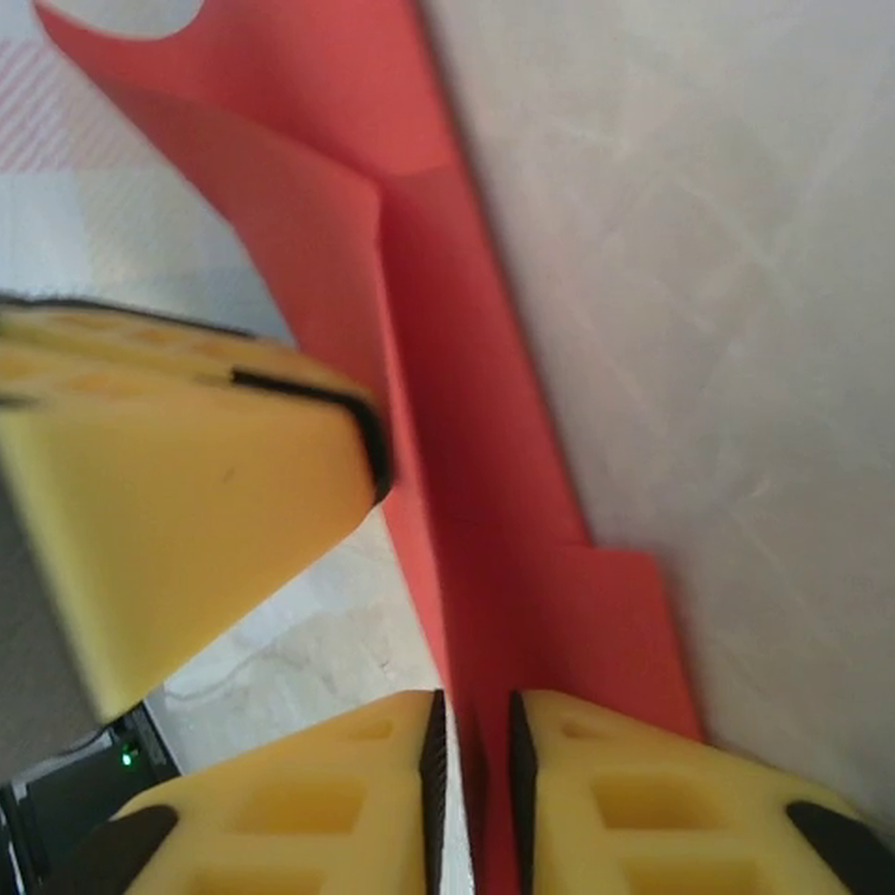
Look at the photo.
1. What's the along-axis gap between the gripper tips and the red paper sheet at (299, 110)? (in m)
0.042 m.
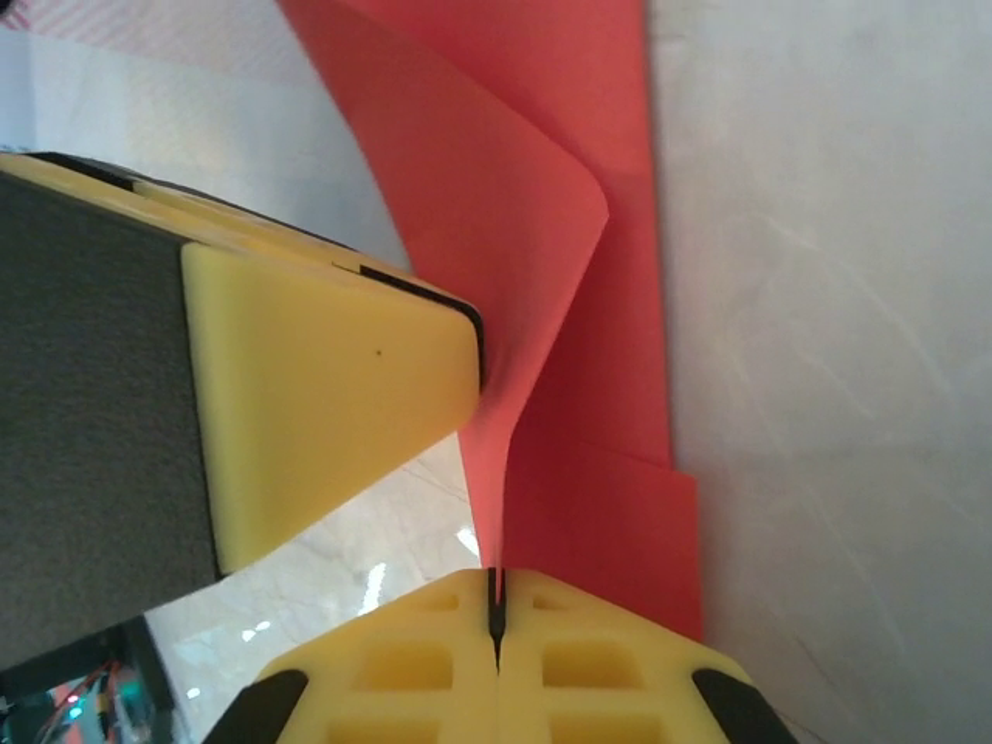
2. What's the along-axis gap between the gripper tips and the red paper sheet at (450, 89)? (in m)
0.049 m.
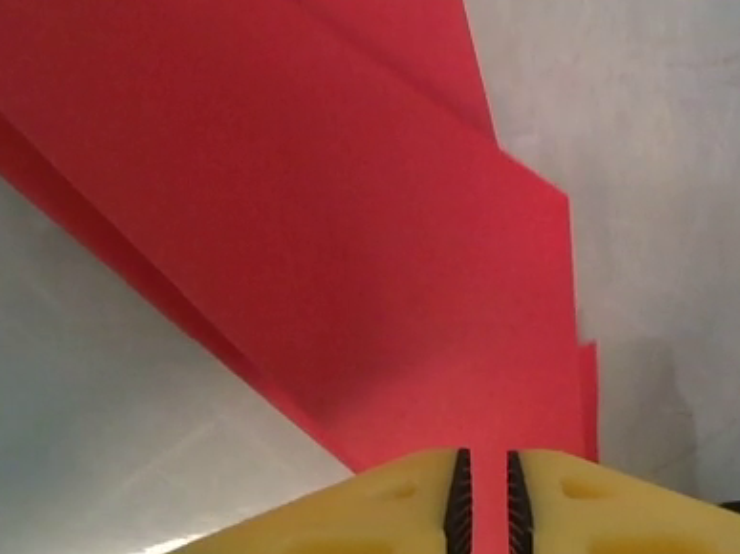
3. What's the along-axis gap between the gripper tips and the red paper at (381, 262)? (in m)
0.035 m.
